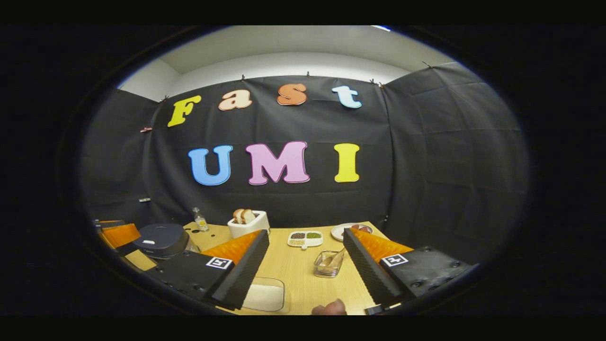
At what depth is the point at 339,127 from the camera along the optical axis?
2.956 ft

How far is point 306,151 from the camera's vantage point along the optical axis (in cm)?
89.1

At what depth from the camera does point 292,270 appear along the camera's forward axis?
17.90 inches

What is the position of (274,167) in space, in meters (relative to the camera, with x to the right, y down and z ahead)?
(-0.172, -0.044, 0.881)

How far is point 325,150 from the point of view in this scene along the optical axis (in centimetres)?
90.2

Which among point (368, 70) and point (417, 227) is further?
point (368, 70)

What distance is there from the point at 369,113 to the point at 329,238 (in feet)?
3.10

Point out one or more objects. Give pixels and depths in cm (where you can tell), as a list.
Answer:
- small wire chopstick holder (327, 264)
- divided white dish (305, 237): 70.4 cm

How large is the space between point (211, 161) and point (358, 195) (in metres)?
1.00

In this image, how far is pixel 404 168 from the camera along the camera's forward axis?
0.89 m

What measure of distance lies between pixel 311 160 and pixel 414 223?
0.87 m

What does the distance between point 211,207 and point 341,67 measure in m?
1.59

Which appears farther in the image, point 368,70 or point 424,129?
point 368,70

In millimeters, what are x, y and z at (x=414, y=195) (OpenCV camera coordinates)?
(759, 165, 813)

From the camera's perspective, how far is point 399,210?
2.990ft

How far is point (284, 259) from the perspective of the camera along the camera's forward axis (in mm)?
532

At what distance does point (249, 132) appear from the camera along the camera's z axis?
2.811ft
